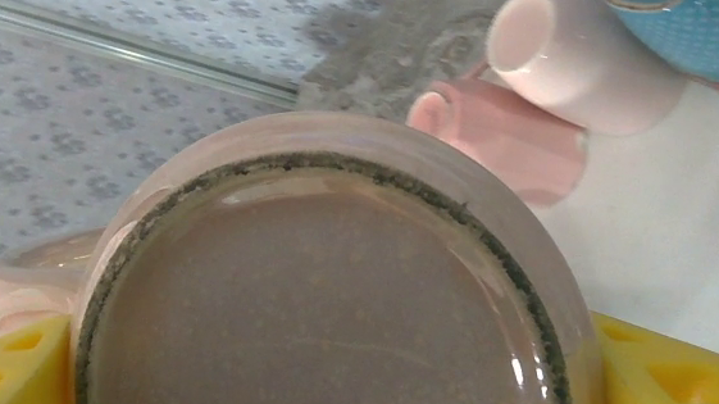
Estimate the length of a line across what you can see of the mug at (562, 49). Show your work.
Actual size ≈ 12.0 cm
Edges: (510, 0), (646, 128)
Size in the image = √((646 − 510)² + (128 − 0)²) = 187 px
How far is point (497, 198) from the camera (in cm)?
7.3
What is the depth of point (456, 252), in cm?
6.9
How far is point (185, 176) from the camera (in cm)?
7.6
